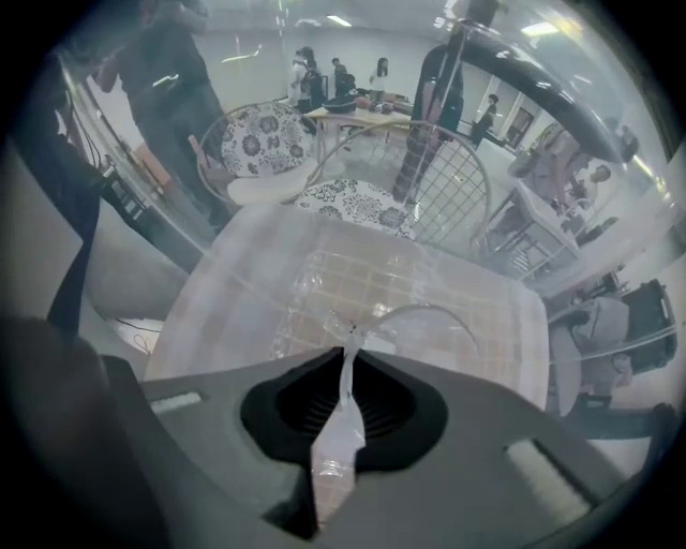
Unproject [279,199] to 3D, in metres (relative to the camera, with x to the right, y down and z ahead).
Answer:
(-0.250, -0.262, 0.546)

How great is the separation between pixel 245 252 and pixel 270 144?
27.51 inches

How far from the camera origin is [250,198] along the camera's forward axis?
538 mm

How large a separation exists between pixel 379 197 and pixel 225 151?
27.36 inches

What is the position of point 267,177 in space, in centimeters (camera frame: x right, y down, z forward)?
(-34.9, -41.0, 61.3)

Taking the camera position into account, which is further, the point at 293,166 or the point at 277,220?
the point at 293,166

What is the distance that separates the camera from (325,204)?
1.689ft

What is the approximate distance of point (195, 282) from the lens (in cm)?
18.7

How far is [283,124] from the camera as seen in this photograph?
0.573 meters

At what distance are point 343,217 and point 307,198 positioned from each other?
0.136 m

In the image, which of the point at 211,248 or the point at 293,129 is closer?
the point at 211,248

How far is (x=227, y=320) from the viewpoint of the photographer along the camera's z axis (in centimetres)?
17.5

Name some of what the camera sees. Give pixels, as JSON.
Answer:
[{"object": "clear cup", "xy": [424, 313]}, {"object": "checked bin floor", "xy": [354, 263]}]

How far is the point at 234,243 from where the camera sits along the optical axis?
0.727 feet

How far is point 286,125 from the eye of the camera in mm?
580

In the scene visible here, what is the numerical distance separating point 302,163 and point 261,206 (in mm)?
526

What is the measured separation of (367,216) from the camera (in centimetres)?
52.7
